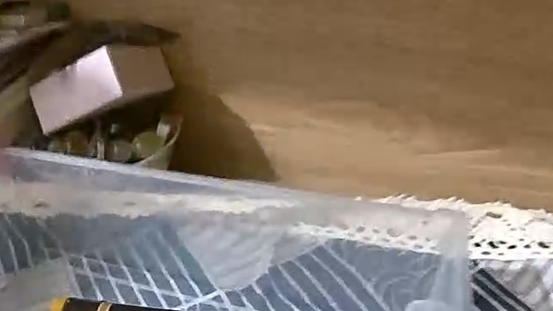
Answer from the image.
**Considering only horizontal position, should the box at (114, 75) be moved right or left to be centred in the frame?**
right

**With fingers that open to 2 cm, is the box at (114, 75) too wide for the gripper to close around it?**
yes

